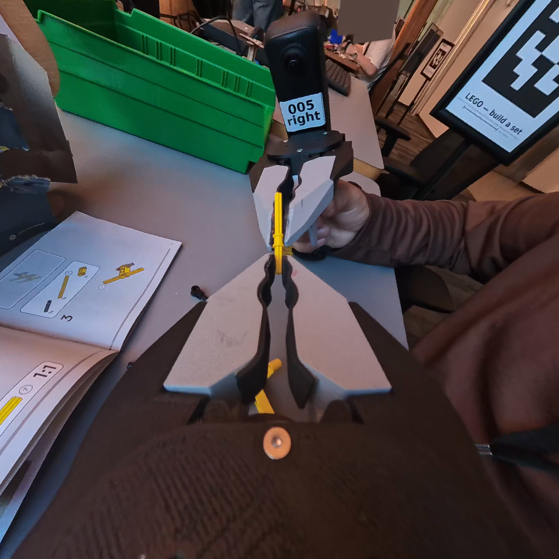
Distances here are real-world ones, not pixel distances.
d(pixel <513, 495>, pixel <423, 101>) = 615.4 cm
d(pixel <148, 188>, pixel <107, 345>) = 19.9 cm
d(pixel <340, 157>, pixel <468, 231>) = 25.4 cm
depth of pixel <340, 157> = 19.1 cm
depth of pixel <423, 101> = 448.3 cm
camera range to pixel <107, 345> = 16.7 cm
